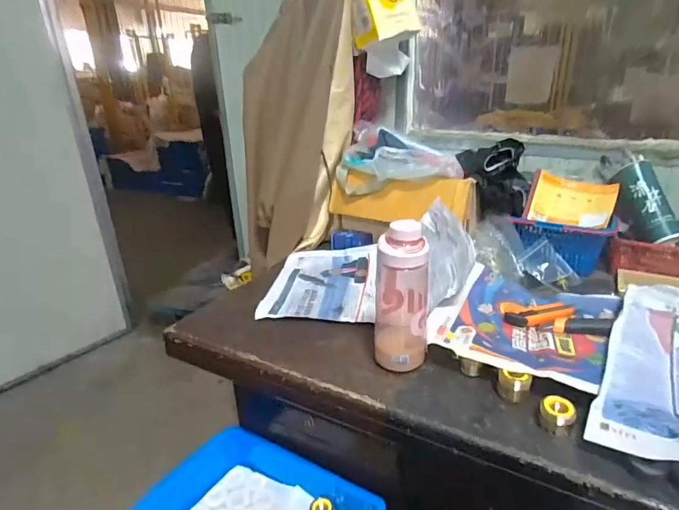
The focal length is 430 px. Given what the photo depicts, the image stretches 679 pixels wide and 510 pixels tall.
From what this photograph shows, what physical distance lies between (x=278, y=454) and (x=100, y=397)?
1.576 meters

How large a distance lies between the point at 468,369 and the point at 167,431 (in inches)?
76.98

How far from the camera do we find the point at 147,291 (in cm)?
229.9

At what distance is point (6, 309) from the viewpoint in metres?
1.815

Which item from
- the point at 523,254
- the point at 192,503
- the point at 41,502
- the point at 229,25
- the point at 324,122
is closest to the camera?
the point at 192,503

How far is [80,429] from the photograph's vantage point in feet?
6.240

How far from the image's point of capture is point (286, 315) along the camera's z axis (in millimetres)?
753

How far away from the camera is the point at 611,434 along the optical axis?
454 millimetres

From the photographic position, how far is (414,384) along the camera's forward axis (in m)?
0.585

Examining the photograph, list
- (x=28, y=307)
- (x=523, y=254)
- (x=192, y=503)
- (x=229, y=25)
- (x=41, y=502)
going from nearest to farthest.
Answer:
(x=192, y=503) → (x=523, y=254) → (x=229, y=25) → (x=41, y=502) → (x=28, y=307)

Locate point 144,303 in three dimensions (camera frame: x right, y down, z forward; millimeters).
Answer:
(-948, 235, 2165)

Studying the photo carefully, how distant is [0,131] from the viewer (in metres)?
1.761

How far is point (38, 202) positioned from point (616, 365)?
7.022 feet

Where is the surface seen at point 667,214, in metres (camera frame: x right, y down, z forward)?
(0.641, -0.080, 0.784)

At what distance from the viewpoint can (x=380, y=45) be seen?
96.8cm

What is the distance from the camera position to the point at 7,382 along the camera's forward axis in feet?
5.855

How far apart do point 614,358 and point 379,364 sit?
320mm

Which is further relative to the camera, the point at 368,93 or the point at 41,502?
the point at 41,502

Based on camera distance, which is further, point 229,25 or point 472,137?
point 229,25

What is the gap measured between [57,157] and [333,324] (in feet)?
5.749

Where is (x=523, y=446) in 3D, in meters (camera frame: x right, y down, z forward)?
(0.216, 0.224, 0.483)

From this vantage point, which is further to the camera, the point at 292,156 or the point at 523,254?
the point at 292,156

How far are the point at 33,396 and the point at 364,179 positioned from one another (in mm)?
1718
